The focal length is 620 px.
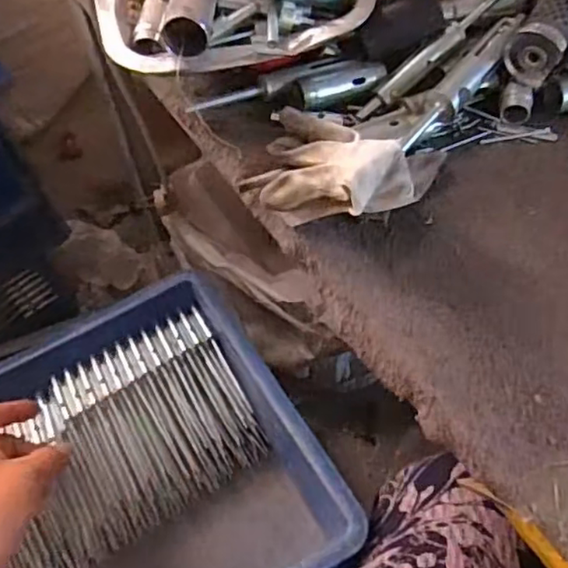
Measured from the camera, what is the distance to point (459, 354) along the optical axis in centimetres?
34.9

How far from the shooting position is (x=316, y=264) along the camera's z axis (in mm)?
377

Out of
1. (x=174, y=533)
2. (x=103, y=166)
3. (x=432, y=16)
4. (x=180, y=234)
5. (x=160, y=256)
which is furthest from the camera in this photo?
(x=103, y=166)

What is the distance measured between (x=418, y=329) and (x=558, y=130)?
0.204 meters

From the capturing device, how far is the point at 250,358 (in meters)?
0.540

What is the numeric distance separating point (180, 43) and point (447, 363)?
0.258 meters

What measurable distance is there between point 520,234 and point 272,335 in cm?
48.1

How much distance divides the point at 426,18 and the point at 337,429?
2.102 ft

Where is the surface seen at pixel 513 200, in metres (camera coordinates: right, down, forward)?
(0.158, -0.058, 0.410)

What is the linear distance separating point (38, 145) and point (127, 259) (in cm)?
39.3

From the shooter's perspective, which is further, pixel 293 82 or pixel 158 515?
pixel 158 515

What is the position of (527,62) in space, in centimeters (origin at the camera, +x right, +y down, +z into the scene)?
(17.1, -15.6, 41.6)

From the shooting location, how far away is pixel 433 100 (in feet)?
1.355

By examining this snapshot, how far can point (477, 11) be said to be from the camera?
437 mm

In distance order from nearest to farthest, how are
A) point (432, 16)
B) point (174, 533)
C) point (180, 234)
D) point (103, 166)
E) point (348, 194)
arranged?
point (348, 194), point (432, 16), point (174, 533), point (180, 234), point (103, 166)

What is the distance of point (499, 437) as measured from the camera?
0.324 metres

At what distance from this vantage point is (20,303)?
3.031 feet

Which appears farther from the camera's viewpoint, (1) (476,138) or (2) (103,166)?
(2) (103,166)

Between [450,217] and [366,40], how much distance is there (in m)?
0.149

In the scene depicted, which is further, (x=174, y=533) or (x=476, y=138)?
(x=174, y=533)

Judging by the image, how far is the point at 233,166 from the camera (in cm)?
42.2

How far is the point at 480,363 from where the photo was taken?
347 mm

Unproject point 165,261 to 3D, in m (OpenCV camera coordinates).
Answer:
(-0.178, -0.034, 0.948)
